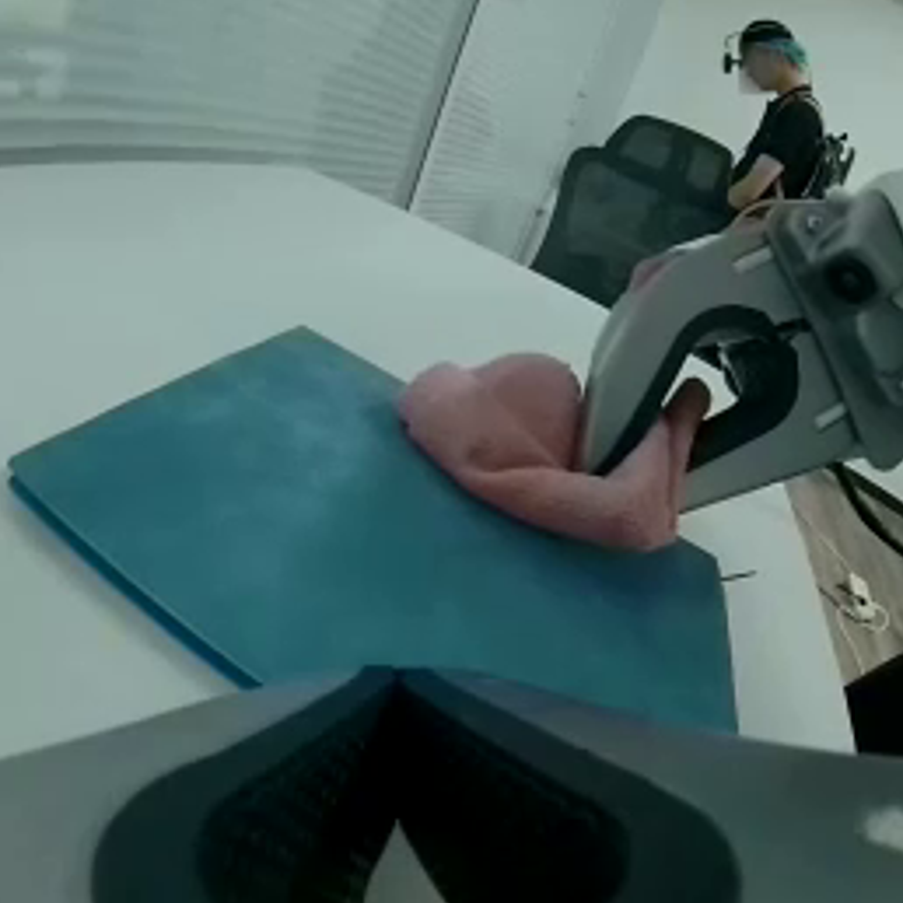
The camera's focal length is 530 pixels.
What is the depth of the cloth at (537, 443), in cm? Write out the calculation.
Real size ≈ 10.4 cm
Endpoints: (400, 415), (685, 473)
Size in pixels = sqrt((685 - 400)^2 + (473 - 415)^2) = 291 px
Distance from the camera = focal length * real size / size in pixels = 530 * 10.4 / 291 = 18.9 cm
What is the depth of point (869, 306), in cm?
13.8
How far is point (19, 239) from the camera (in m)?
0.25
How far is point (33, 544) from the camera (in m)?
0.12
